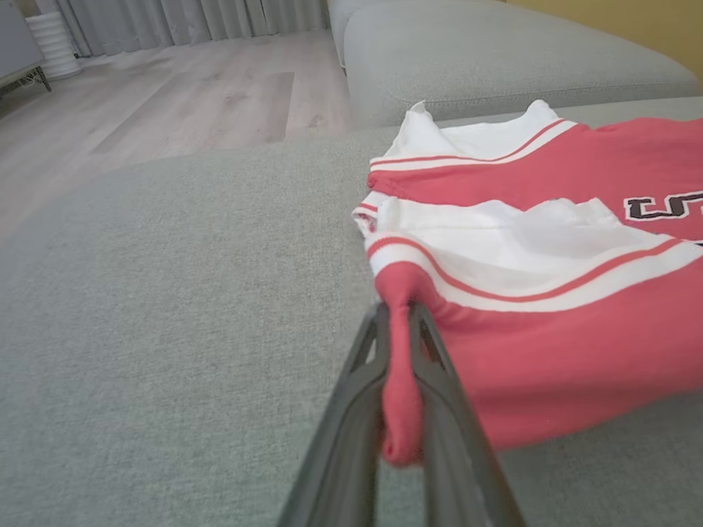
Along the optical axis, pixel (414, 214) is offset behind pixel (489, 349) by 8.9 cm.
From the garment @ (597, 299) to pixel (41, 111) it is 264.2 cm.
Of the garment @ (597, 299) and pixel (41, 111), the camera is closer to the garment @ (597, 299).
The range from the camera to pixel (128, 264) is 24.0 cm.
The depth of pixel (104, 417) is 15.8 cm.
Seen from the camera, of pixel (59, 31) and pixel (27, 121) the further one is pixel (59, 31).
